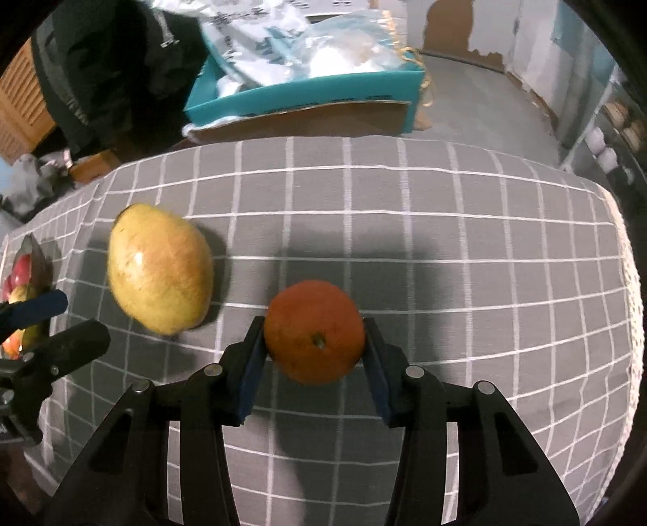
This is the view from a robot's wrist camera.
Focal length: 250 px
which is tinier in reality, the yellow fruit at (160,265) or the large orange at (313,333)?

the large orange

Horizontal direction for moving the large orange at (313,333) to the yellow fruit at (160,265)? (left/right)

left

